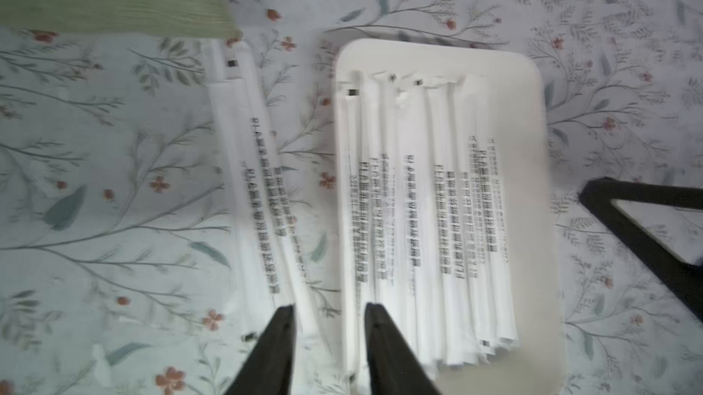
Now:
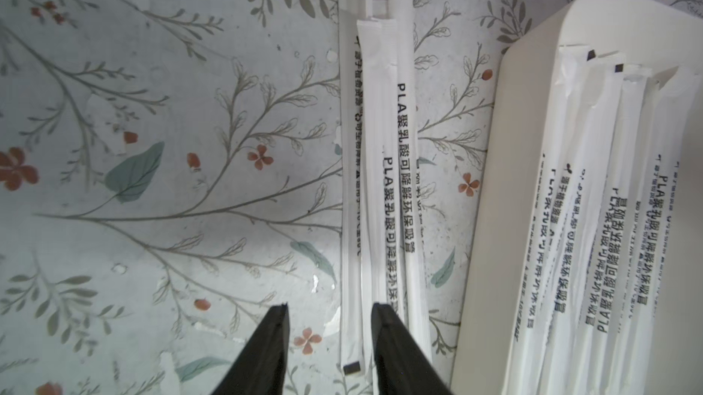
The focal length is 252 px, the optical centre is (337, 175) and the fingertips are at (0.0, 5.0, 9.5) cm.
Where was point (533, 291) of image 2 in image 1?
[379, 250]
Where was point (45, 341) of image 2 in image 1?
[1, 346]
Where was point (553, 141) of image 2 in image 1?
[367, 139]
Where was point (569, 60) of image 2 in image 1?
[371, 84]
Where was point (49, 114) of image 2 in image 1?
[3, 178]
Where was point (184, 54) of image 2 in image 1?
[97, 123]
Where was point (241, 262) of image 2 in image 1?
[152, 263]
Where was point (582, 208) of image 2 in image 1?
[417, 184]
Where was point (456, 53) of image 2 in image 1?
[299, 91]
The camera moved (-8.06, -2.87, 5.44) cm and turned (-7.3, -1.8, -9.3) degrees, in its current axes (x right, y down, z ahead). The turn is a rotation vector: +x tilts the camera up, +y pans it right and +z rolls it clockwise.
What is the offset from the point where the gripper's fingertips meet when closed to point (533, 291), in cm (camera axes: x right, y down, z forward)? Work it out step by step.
Same point in image 1: (379, 250)
Lens distortion: small
Corrected for the turn = (379, 250) rotated by (7.3, 1.8, 9.3) degrees = (376, 223)
Disparity in x = 376 − 533 = -157 px
Pixels from centre = 376 − 337 = 39 px
Depth = (focal length × move right − pixels from centre × move ahead) ÷ disparity = (252 × (-8.06) − 39 × 5.44) ÷ (-157) = (-2031.12 − 212.16) ÷ (-157) = -2243.28 ÷ (-157) = 14.3 cm
Right of the camera ≈ 11.3 cm
Down from the camera ≈ 6.2 cm
Offset = (right, down, depth) − fingertips = (11.3, 6.2, 14.3) − (0.0, 5.0, 9.5) = (11.3, 1.2, 4.8) cm
If I closed now, would that point be between the fingertips? no
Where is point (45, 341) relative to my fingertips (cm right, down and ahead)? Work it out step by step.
Same point in image 1: (1, 346)
Lens distortion: small
Corrected for the turn = (1, 346) rotated by (7.3, 1.8, 9.3) degrees = (22, 248)
Disparity in y = 248 − 341 = -93 px
Pixels from centre = 248 − 175 = 73 px
Depth = (focal length × move down − pixels from centre × move ahead) ÷ disparity = (252 × (-2.87) − 73 × 5.44) ÷ (-93) = (-723.24 − 397.12) ÷ (-93) = -1120.36 ÷ (-93) = 12.0 cm
Right of the camera ≈ -13.9 cm
Down from the camera ≈ 7.5 cm
Offset = (right, down, depth) − fingertips = (-13.9, 7.5, 12.0) − (0.0, 5.0, 9.5) = (-13.9, 2.5, 2.5) cm
If I closed now, would that point be between the fingertips? no
